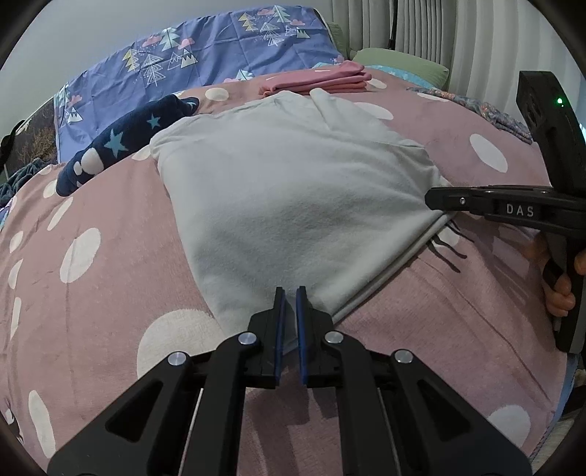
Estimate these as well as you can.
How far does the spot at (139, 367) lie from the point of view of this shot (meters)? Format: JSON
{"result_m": 0.088}
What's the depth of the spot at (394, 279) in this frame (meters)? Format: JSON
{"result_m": 0.124}
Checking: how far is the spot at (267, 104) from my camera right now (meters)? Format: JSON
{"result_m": 0.262}
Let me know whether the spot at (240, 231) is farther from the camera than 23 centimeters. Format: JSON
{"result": false}
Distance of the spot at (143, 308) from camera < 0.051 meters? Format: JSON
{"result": false}
